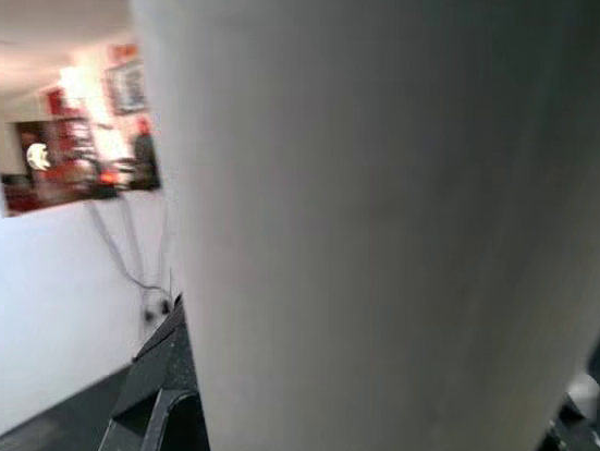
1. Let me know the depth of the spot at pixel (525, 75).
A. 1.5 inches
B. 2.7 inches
A
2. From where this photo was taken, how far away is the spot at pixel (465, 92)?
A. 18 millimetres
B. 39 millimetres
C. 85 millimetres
B
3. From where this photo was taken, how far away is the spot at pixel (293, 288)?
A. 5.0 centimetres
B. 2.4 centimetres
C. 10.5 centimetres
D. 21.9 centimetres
A
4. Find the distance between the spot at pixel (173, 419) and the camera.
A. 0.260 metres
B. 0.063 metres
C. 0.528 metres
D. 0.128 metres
B
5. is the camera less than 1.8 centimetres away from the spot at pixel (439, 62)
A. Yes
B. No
B
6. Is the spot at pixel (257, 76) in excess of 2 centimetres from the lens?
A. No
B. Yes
B
